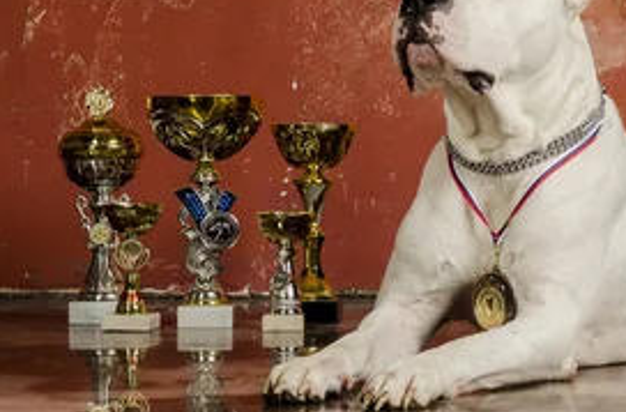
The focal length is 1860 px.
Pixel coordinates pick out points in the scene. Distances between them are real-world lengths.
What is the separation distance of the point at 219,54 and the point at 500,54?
287cm

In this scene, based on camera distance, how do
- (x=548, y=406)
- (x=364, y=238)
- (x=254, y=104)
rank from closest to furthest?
(x=548, y=406), (x=254, y=104), (x=364, y=238)

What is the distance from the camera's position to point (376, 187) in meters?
6.32

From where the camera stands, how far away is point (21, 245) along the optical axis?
6518 millimetres

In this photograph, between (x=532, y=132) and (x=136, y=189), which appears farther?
(x=136, y=189)

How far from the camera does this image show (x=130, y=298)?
5.04 meters

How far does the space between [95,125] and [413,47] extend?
199cm

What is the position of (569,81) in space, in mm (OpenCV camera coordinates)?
(529, -256, 3802)

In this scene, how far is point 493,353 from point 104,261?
6.96 feet

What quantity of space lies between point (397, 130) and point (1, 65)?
1404 mm

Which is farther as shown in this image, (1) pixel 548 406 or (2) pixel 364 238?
(2) pixel 364 238

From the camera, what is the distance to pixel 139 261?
16.5 feet

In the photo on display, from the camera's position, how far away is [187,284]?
252 inches

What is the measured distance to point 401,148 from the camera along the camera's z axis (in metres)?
6.30

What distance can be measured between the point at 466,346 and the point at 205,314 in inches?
68.4

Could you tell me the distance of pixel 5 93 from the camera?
21.4 ft

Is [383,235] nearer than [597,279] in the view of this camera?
No

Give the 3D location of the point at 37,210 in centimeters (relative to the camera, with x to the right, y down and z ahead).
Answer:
(-95, 1, 651)

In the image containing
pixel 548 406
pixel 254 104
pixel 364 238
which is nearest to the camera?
pixel 548 406

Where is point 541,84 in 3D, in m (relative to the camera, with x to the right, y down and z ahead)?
(0.47, -0.25, 3.76)

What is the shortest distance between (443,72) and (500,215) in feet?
1.19

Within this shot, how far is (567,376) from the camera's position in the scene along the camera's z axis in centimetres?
371

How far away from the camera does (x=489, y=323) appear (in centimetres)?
374
